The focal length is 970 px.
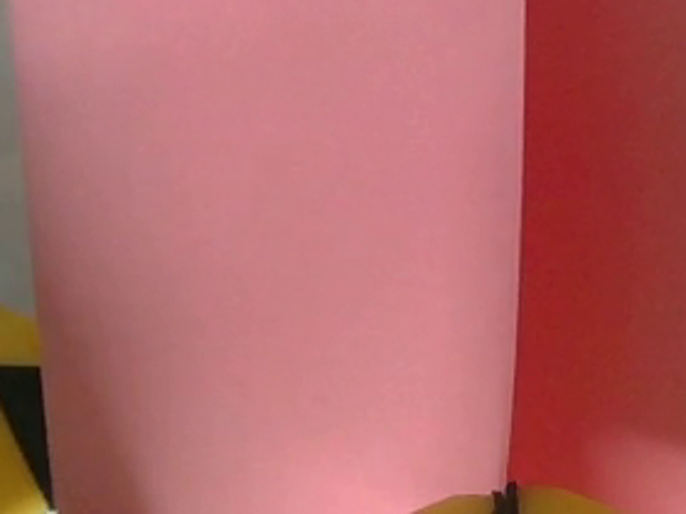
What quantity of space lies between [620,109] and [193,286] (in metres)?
0.060

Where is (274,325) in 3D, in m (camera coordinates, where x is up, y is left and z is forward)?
(-0.008, 0.008, 0.126)

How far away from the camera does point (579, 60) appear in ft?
0.335

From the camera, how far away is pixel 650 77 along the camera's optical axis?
0.096 meters

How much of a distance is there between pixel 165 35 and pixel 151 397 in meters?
0.047

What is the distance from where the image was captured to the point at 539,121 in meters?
0.107

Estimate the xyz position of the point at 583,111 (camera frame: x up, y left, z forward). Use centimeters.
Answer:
(1.6, -2.6, 10.3)

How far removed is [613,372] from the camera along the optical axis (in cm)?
10.7

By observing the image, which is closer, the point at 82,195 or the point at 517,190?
the point at 517,190

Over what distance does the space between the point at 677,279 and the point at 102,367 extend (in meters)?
0.078

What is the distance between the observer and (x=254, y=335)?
5.02 inches

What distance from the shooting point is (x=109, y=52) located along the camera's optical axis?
0.420ft

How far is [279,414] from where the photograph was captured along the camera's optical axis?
0.128 m

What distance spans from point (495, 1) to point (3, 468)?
113 millimetres

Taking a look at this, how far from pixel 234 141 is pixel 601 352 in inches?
2.03

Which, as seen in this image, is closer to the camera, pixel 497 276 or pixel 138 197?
pixel 497 276

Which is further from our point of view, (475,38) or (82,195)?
(82,195)

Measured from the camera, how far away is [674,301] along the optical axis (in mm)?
100

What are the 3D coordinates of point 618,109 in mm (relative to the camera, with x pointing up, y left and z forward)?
(16, -29, 100)

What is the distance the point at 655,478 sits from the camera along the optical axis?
106 mm

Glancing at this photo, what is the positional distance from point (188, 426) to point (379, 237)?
3.8cm
